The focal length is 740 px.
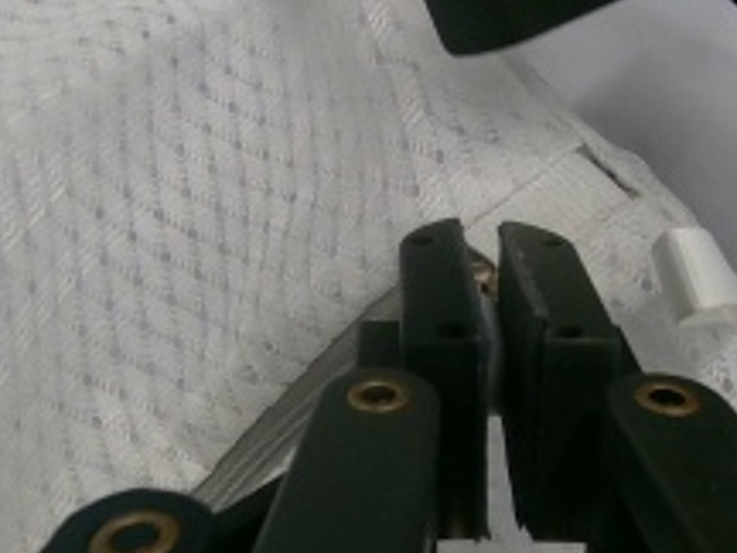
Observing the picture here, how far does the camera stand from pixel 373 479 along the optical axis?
64 millimetres

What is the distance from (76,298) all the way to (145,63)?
53 millimetres

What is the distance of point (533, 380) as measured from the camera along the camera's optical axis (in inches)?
3.18

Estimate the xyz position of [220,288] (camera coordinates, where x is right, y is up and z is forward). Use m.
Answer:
(-0.031, -0.003, 0.158)

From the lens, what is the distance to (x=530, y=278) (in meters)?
0.092

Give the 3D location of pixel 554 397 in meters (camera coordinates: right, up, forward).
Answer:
(0.021, -0.013, 0.080)

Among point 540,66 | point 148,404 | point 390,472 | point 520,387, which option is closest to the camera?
point 390,472

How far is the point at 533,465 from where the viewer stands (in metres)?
0.083

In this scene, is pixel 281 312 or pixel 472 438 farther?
pixel 281 312

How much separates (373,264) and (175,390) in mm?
52

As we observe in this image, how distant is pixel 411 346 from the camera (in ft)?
0.267

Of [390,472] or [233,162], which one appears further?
[233,162]

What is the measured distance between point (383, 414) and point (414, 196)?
0.366 feet

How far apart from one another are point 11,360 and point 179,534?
3.52 inches

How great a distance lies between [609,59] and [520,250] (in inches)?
6.81

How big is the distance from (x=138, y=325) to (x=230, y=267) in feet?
0.073

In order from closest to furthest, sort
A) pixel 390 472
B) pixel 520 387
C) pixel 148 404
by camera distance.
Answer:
1. pixel 390 472
2. pixel 520 387
3. pixel 148 404

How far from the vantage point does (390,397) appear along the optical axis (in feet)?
0.254

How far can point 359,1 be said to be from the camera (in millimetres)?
194

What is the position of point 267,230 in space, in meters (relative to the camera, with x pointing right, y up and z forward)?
(-0.022, 0.010, 0.165)

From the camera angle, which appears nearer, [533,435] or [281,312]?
[533,435]

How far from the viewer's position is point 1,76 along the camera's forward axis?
15.7 cm

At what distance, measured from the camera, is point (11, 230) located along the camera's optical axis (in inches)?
5.57
